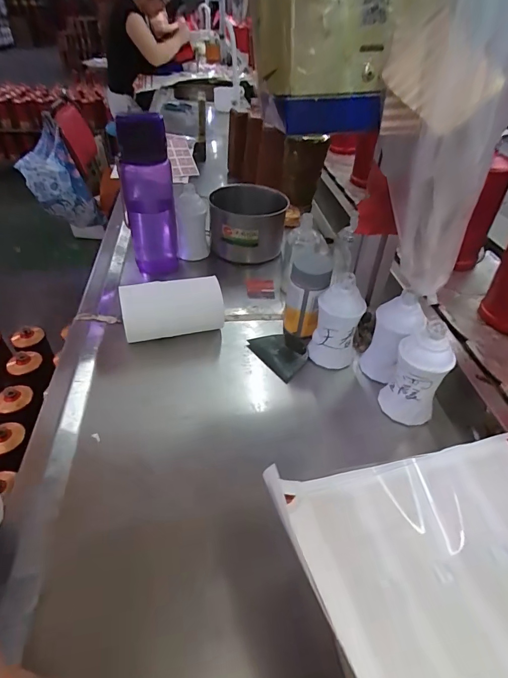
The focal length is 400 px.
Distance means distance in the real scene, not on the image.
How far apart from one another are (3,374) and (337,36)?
1101 mm

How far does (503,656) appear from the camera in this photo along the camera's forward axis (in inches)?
9.81

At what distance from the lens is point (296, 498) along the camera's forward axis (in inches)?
11.20

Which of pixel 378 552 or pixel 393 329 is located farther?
pixel 393 329

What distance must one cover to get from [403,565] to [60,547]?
27.2cm

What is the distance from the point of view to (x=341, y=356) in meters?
0.50

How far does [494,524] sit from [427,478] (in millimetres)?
54

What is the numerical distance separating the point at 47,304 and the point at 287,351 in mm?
1598

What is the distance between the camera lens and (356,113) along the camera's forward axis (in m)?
0.35

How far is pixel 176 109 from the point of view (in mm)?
1552

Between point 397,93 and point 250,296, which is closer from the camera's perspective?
point 397,93

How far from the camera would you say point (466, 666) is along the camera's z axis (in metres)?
0.24

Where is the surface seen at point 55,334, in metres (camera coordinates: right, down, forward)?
(-0.900, -0.022, 1.796)

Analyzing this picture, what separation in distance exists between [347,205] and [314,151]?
0.642ft

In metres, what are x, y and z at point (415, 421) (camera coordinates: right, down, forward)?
(0.180, 0.093, 0.442)

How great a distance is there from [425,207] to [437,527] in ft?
0.85

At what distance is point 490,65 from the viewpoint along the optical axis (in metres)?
0.29

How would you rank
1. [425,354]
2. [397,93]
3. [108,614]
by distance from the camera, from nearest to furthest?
[108,614]
[397,93]
[425,354]

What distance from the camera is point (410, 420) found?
443mm

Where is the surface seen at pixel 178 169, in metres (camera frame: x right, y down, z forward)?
(-0.190, -0.426, 0.996)

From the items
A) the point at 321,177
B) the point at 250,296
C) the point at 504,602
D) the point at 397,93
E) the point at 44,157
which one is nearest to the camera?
the point at 504,602

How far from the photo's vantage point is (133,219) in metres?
0.59

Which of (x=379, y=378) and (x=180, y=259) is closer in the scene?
(x=379, y=378)
